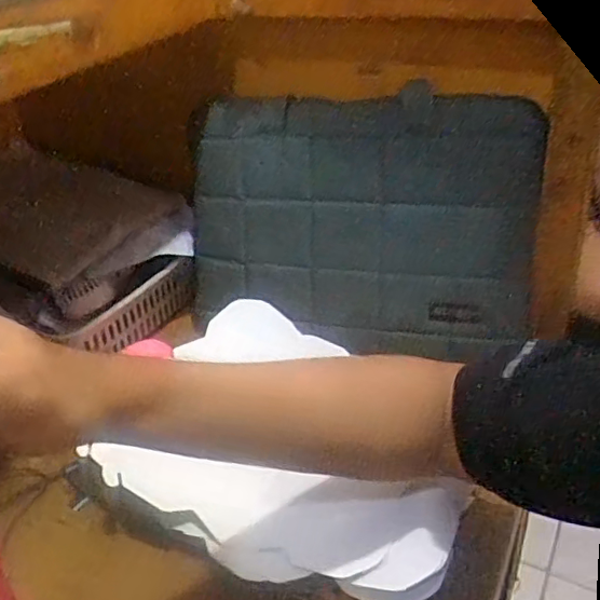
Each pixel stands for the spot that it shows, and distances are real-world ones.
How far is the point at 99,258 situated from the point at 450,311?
1.220ft

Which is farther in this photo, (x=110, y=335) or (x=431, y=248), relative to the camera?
(x=110, y=335)

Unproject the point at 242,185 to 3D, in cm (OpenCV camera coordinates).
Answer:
(-6.1, -12.2, 66.1)

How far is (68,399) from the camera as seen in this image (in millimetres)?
247

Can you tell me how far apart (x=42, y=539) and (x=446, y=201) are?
48.2 cm

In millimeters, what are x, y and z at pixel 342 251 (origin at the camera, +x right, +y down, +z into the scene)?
(45, -50, 652)

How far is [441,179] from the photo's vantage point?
59.6 cm

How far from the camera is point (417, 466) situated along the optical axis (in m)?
0.413

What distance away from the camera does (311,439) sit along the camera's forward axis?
1.249 feet

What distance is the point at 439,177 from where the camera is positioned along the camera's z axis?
0.596 meters

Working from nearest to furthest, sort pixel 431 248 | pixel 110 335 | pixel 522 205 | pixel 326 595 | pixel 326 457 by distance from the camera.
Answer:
pixel 326 457
pixel 326 595
pixel 522 205
pixel 431 248
pixel 110 335

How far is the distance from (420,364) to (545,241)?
0.710 ft

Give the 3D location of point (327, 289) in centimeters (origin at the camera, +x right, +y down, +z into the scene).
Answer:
(2.9, -1.1, 66.4)

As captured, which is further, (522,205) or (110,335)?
(110,335)

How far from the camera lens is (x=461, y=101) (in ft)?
1.860

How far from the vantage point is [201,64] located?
23.90 inches

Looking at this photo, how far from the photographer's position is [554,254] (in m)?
0.569

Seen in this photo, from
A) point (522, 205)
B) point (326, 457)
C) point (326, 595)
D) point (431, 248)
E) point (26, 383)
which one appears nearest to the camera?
point (26, 383)

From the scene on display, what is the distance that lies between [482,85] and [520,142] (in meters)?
0.069

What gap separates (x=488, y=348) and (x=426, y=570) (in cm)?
26.6

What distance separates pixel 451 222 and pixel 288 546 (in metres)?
0.330

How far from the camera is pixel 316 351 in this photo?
681mm

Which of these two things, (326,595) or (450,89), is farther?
(450,89)
